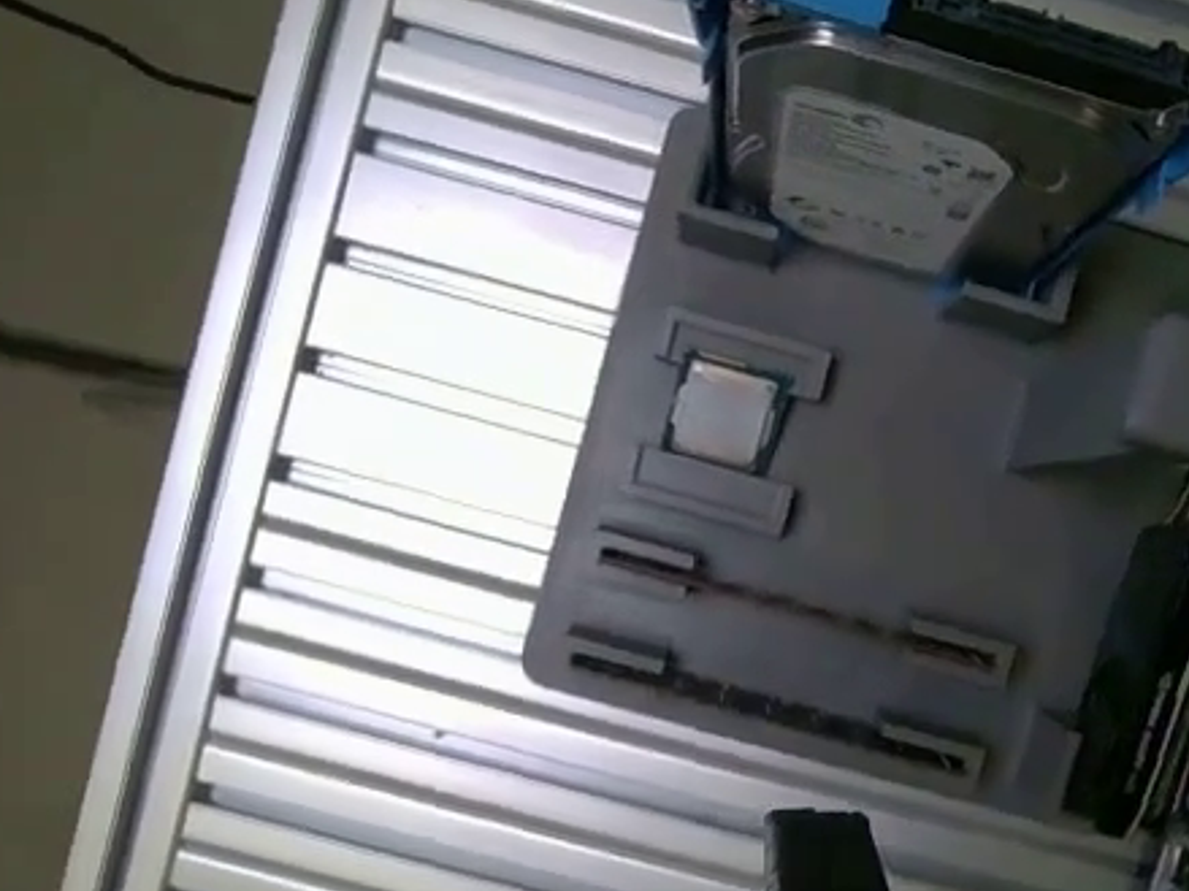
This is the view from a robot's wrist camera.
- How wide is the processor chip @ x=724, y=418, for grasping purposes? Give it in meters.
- That'd be about 0.034 m.
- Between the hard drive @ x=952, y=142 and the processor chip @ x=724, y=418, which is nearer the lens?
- The hard drive, by the look of it.
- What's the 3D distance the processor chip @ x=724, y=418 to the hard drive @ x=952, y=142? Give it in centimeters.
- I'd say 13.2 cm.
